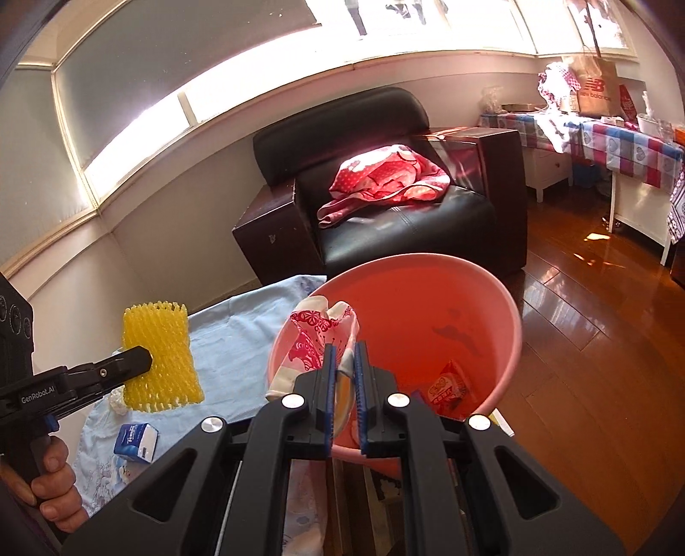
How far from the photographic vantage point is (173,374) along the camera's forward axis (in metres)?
0.145

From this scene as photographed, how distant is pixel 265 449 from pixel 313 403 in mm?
26

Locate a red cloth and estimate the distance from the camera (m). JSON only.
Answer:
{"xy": [385, 180], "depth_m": 0.890}

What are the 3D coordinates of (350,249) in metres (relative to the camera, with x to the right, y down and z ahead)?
(0.020, -0.091, 0.727)

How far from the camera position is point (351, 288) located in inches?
12.23

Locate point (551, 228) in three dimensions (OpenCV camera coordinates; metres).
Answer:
(1.023, -0.267, 0.983)

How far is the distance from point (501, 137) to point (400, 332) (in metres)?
0.682

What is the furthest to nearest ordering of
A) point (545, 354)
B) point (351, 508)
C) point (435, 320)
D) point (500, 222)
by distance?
point (500, 222)
point (545, 354)
point (351, 508)
point (435, 320)

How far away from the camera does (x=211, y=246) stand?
1.320 m

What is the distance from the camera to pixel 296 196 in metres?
0.725

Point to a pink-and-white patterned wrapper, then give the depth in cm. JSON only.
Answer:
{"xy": [317, 334], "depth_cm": 14.6}

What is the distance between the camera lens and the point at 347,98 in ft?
3.356

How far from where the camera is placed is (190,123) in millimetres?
1010

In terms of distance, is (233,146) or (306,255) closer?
(306,255)

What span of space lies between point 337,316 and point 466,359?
229mm

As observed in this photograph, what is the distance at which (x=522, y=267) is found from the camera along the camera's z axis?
87.4 cm

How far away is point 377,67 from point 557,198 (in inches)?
50.62

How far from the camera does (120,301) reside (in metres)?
1.059

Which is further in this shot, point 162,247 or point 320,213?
point 162,247

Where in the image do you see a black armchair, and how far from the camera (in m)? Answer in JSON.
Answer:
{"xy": [398, 201], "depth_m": 0.833}
